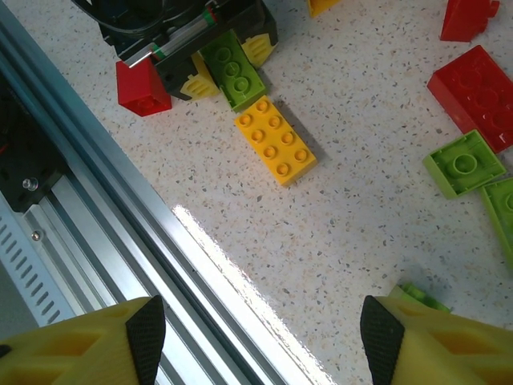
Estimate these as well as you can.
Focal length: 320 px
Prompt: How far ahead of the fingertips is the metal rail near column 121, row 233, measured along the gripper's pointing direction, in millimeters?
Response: 168 millimeters

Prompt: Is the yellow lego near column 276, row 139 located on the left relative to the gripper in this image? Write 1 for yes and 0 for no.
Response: 0

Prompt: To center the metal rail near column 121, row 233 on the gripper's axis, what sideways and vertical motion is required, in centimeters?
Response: Left: 12.5 centimeters; down: 8.2 centimeters

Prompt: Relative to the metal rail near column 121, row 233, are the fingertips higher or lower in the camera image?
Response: Lower

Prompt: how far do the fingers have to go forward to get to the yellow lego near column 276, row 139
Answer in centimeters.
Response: 15.5 centimeters

